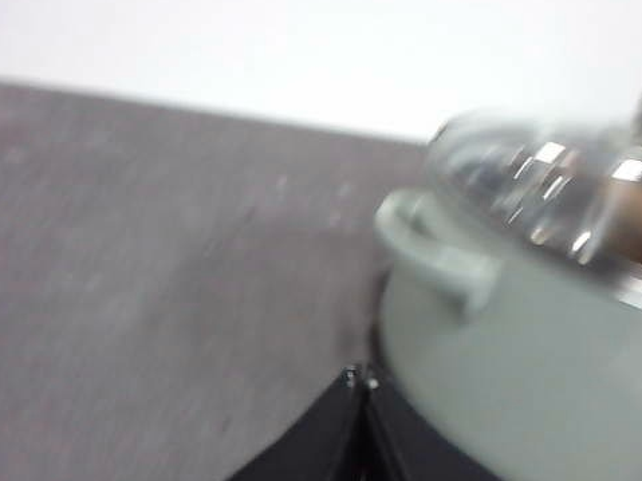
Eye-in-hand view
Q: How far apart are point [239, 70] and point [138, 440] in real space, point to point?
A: 55.5 centimetres.
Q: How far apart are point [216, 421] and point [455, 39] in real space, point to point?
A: 59.9 centimetres.
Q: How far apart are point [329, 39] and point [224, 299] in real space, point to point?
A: 44.5 centimetres.
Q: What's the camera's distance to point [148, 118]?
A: 71.6 centimetres.
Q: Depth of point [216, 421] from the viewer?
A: 31.6 centimetres.
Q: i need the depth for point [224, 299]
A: 41.6 centimetres.
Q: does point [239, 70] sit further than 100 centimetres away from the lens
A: No.
